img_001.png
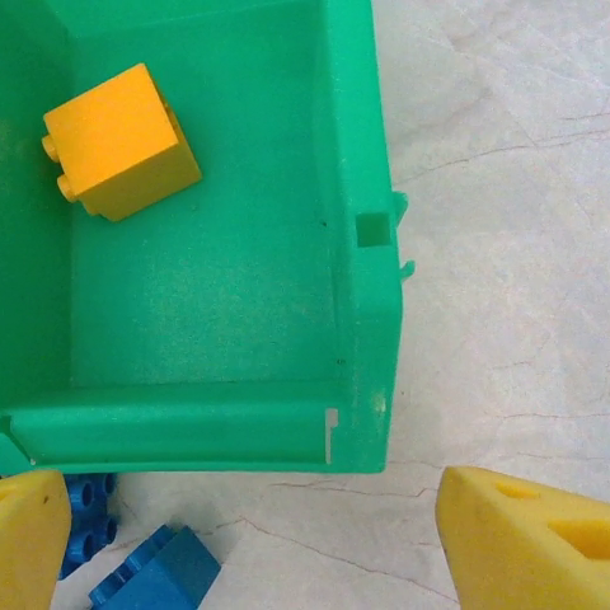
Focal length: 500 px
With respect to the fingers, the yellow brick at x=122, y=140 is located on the left.
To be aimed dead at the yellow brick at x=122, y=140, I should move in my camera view up.
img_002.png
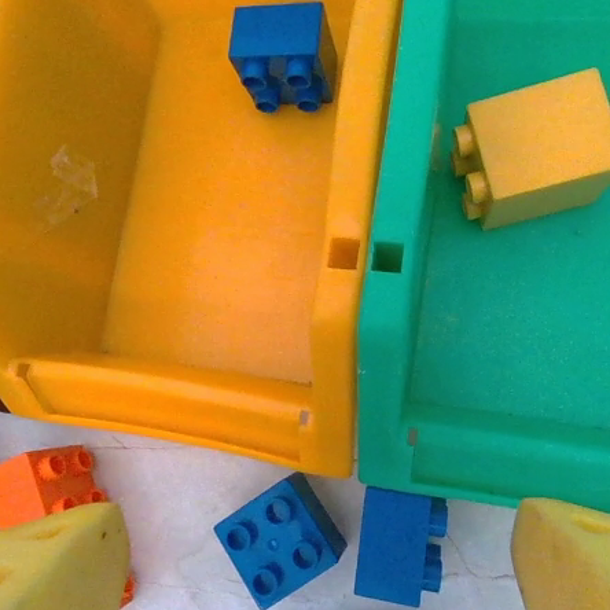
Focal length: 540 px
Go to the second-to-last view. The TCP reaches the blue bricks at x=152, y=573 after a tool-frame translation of 3 centimeters to the left, 6 centimeters down and 3 centimeters forward.
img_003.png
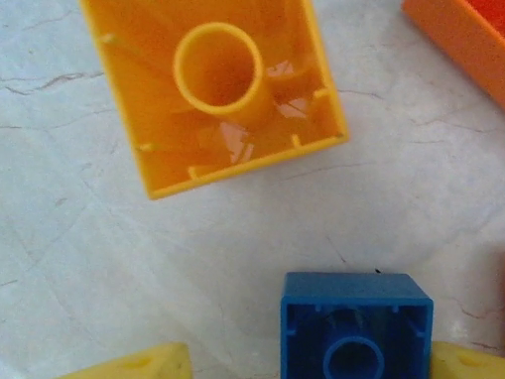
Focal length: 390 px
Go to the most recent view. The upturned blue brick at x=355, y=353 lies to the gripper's right.
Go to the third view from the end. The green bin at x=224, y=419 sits 4 centimeters from the gripper's fingertips.
